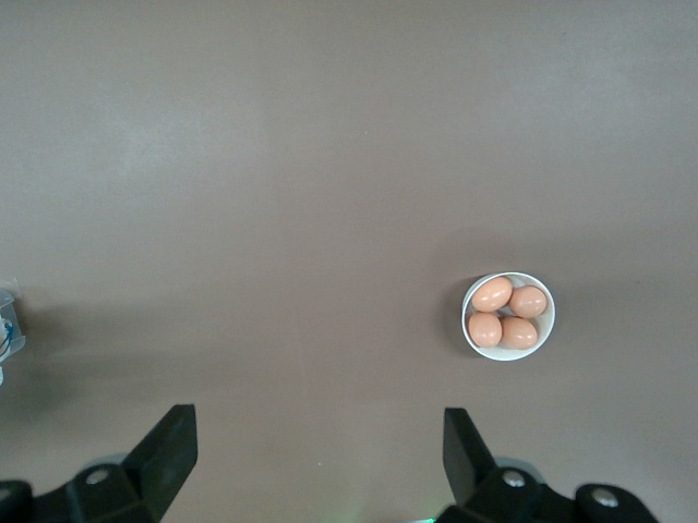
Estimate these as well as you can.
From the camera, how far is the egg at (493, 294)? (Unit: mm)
The depth is 529 millimetres.
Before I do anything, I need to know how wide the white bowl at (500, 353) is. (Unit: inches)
I'd say 4.6 inches.
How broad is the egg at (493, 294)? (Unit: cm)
Something like 3.5 centimetres.
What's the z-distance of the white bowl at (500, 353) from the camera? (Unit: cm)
Looks like 54.2 centimetres.
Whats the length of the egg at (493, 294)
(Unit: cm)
around 5.6 centimetres
